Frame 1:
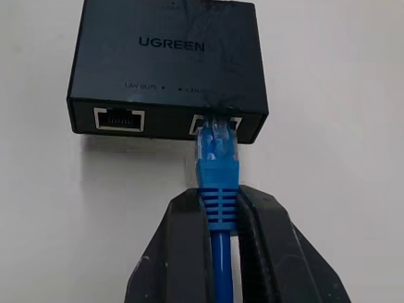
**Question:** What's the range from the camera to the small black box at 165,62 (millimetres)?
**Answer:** I'd say 103 mm.

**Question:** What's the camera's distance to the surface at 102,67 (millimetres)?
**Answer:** Approximately 98 mm.

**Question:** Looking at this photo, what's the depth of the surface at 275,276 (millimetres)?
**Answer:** About 63 mm.

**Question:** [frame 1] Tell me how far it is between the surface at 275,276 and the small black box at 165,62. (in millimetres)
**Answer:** Around 66 mm, point to point.

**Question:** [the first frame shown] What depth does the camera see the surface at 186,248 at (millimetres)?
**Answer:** The camera is 67 mm from the surface at 186,248.

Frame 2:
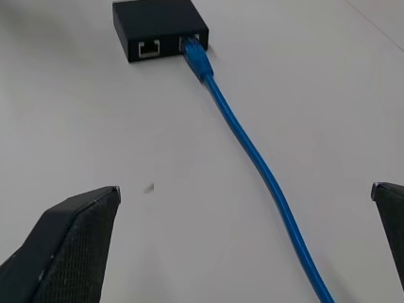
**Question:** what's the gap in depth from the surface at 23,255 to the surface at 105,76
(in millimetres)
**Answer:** Approximately 174 mm.

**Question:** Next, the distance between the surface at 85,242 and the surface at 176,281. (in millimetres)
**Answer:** 85 mm

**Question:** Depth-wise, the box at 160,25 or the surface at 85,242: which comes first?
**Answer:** The surface at 85,242 is the nearer one.

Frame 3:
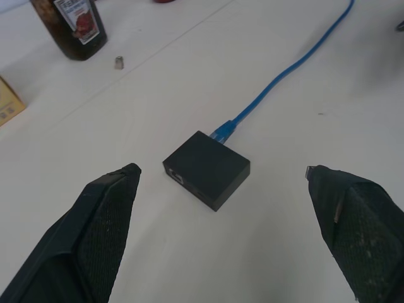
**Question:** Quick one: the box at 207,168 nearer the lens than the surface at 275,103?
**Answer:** yes

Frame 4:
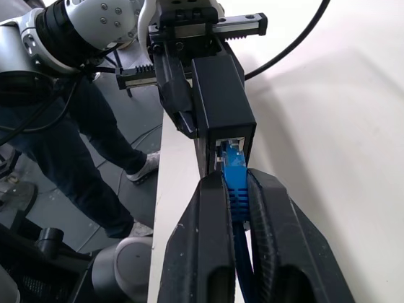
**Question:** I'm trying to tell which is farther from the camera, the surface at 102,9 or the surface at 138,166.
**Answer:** The surface at 138,166, I'd say.

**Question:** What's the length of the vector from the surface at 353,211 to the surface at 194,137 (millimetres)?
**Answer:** Just about 121 mm.

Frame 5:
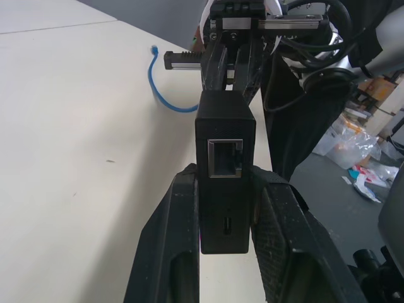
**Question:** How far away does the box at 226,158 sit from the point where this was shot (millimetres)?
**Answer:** Roughly 87 mm.

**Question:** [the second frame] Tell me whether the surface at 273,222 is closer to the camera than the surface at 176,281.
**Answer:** no

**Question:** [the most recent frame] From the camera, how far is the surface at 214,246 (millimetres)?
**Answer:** Around 95 mm.

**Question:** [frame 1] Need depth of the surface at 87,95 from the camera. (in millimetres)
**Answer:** The surface at 87,95 sits about 93 mm away.

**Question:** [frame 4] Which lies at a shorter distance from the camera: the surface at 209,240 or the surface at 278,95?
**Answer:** The surface at 209,240, it seems.

